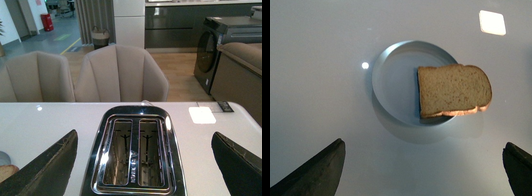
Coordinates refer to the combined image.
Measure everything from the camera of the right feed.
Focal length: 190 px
- distance from fingertips to the bread located at (453,89): 29.6 cm
- the plate located at (393,80) horizontal side vs hand: Left
- fingertip advance needed to reach the plate located at (393,80): 29.6 cm
